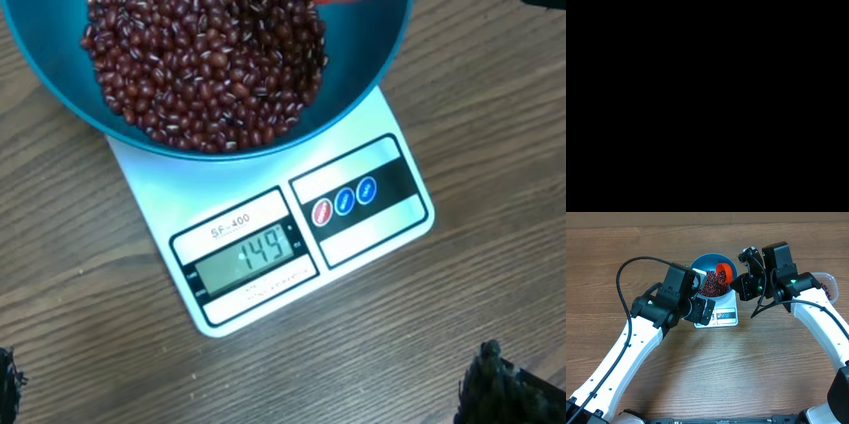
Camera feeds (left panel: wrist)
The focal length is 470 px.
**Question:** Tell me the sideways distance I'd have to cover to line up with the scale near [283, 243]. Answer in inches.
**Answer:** 0.8 inches to the right, more or less.

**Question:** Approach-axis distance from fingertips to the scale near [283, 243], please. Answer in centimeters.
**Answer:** About 15.6 centimeters along the axis.

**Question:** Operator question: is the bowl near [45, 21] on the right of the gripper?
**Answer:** No

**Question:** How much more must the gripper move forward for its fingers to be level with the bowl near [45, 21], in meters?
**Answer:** Around 0.149 meters to go.

